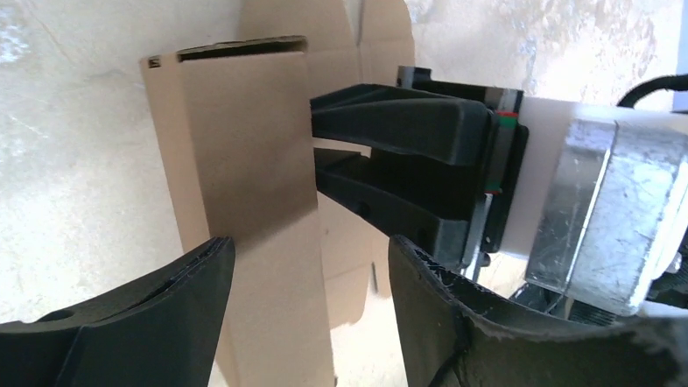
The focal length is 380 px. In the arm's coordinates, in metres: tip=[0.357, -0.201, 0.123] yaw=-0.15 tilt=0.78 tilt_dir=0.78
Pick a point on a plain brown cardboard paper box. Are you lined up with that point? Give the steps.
Plain brown cardboard paper box: pixel (293, 5)
Where the gripper would land, going straight down: (287, 228)
Gap right in the picture ≈ 0.046 m
Gap up in the picture ≈ 0.111 m
Picture right, in the arm's axes = (cos(yaw), sin(yaw)) = (cos(-0.15), sin(-0.15)) = (0.989, -0.149)
Picture up, in the arm's axes = (-sin(yaw), cos(yaw)) = (0.149, 0.989)
Move = gap right · picture right + gap up · picture up = 0.046 · (0.989, -0.149) + 0.111 · (0.149, 0.989) = (0.062, 0.103) m
Goal = tip + move = (0.357, -0.201) + (0.062, 0.103) = (0.419, -0.098) m
Length of the move = √(0.062² + 0.103²) = 0.120 m
Lined up (within 0.02 m)? 0.120 ≥ 0.02, so no
